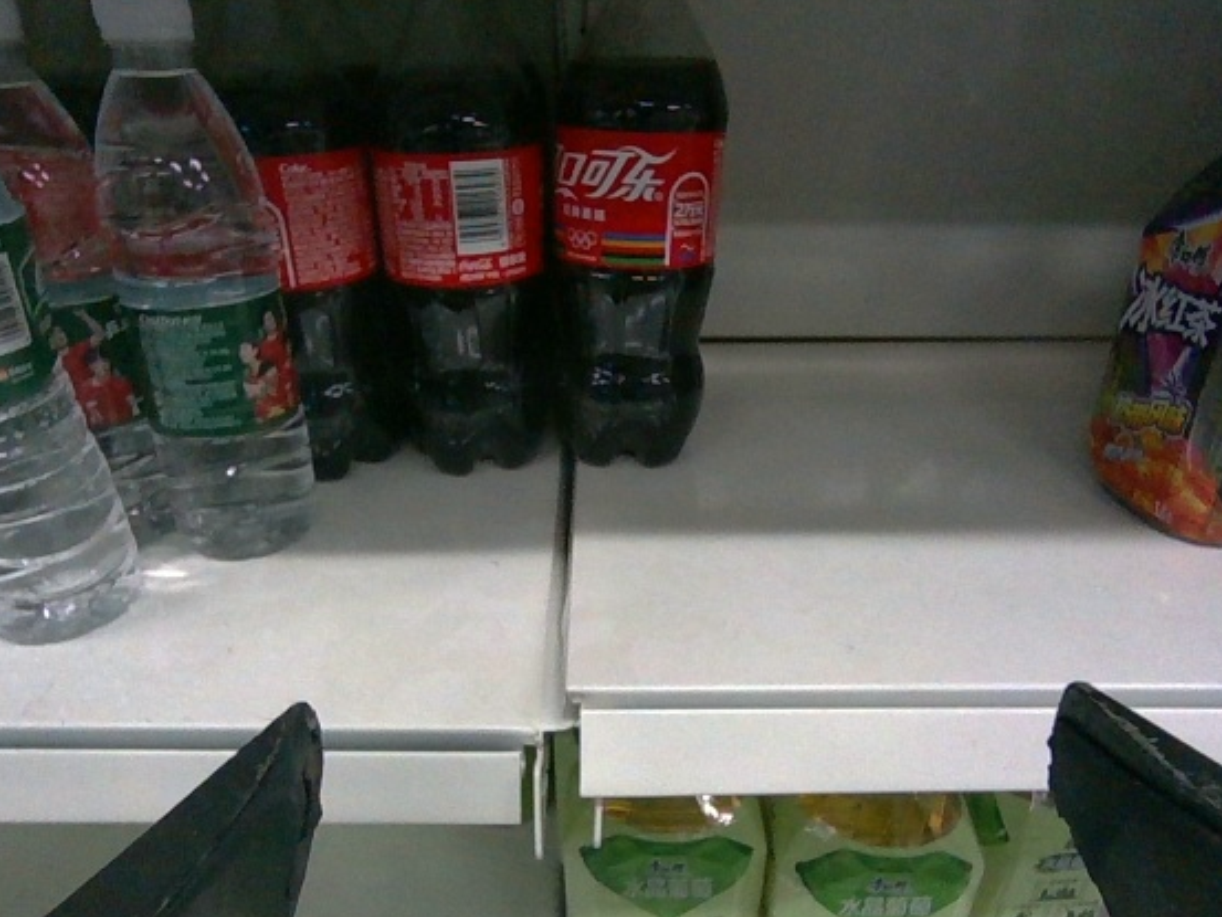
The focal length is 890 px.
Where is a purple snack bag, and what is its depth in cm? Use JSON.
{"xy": [1201, 352], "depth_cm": 36.3}
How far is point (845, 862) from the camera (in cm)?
39.9
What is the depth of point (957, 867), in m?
0.40
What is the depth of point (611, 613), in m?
0.34
